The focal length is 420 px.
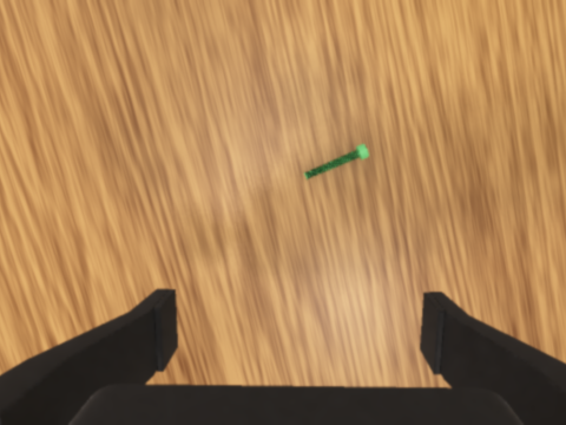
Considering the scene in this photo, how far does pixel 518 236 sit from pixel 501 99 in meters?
0.077

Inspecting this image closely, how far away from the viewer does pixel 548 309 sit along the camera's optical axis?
0.784ft

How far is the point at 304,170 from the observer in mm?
229

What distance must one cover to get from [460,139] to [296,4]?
4.44 inches

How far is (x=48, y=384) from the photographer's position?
94mm

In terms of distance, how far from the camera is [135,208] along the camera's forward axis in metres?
0.233

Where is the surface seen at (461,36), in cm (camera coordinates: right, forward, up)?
(9.4, 21.8, 9.3)

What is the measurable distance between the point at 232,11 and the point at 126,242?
135mm

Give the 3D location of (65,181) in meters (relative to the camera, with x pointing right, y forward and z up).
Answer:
(-0.116, 0.231, 0.017)

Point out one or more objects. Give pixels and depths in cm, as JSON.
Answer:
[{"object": "bolt", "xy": [340, 161], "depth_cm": 22.2}]

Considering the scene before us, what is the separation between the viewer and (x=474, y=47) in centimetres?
21.8

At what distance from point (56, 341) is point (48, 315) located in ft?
0.051

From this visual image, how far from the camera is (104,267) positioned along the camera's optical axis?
23.8 centimetres

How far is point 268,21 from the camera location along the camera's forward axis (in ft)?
0.715

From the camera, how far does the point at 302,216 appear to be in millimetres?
232
